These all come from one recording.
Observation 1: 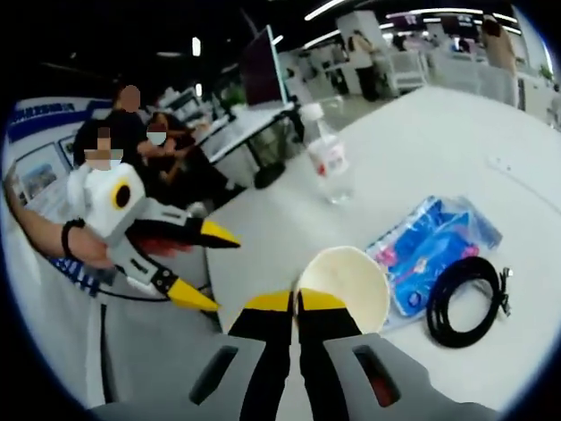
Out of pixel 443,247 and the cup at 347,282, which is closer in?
The cup at 347,282
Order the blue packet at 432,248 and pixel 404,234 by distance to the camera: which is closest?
The blue packet at 432,248
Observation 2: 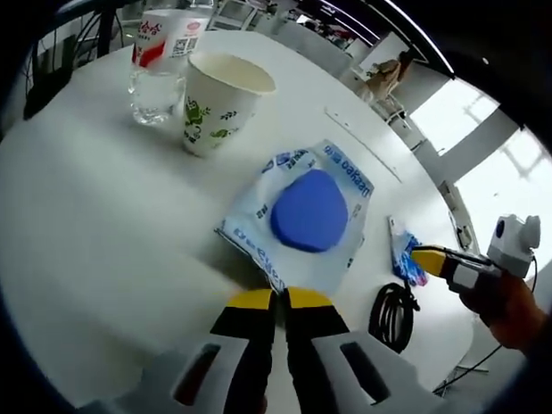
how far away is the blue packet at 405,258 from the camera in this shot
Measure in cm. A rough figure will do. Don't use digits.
Twenty-four centimetres
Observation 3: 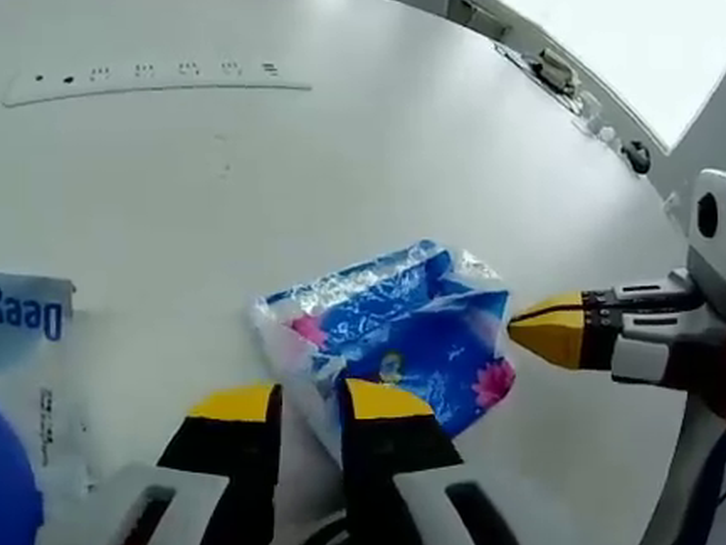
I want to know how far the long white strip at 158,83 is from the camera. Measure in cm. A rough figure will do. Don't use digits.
Twenty-two centimetres
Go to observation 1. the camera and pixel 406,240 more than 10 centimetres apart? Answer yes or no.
Yes
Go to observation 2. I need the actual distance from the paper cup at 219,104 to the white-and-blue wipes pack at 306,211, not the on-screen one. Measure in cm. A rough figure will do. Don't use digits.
Eleven centimetres
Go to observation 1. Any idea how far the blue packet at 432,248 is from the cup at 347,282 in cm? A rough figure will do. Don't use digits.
Thirteen centimetres
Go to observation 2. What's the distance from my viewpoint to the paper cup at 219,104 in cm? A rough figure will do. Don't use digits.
Eleven centimetres
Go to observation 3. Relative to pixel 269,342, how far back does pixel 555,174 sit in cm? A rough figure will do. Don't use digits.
Thirty-one centimetres
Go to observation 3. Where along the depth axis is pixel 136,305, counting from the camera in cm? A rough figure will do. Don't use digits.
Fourteen centimetres
